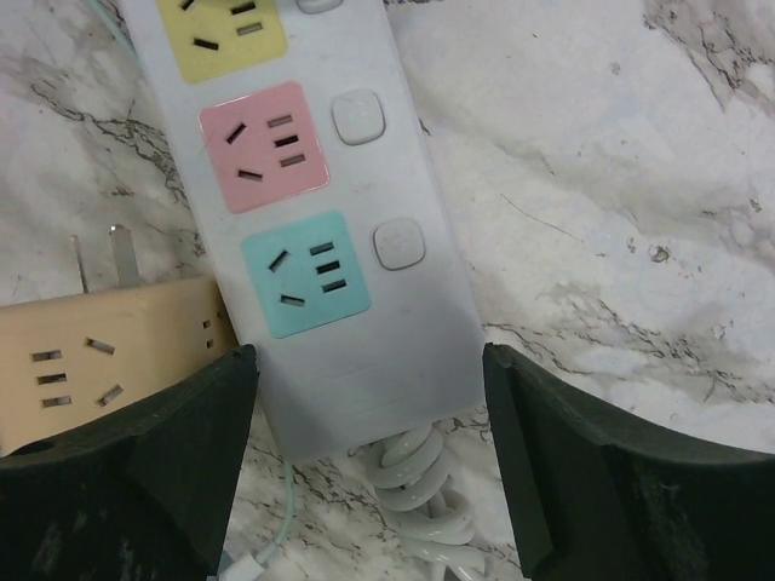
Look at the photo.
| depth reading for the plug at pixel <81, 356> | 5.0 in. |
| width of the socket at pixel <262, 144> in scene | 1.3 in. |
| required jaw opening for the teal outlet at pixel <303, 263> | 1.3 in. |
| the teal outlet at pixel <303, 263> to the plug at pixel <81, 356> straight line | 2.6 in. |
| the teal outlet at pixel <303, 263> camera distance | 6.0 in. |
